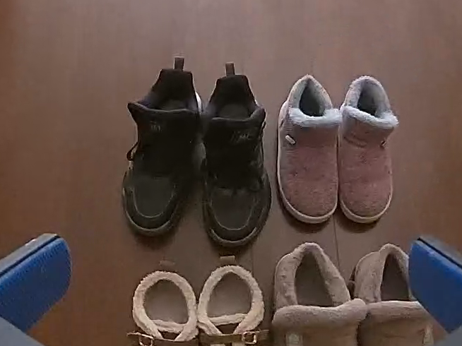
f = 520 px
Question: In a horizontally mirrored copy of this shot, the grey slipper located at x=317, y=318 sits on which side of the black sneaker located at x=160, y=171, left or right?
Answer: Left

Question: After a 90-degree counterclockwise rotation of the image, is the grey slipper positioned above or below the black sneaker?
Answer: Above

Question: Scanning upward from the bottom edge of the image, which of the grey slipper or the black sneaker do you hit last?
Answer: The black sneaker

